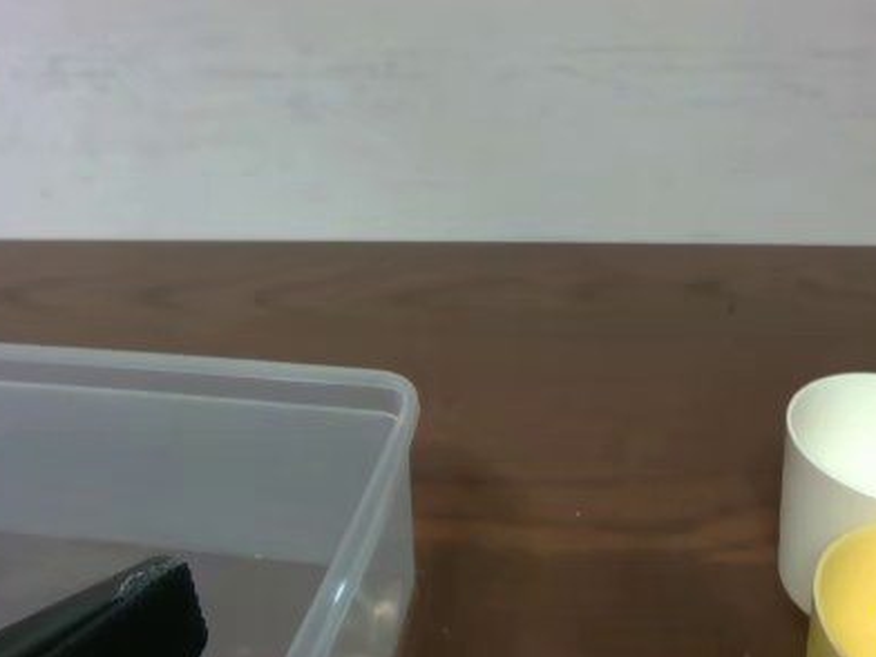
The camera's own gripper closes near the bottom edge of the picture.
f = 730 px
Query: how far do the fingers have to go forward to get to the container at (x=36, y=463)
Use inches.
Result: 8 inches
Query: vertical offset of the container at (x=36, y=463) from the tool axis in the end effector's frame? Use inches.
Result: 4 inches down
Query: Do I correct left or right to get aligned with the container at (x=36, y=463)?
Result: left
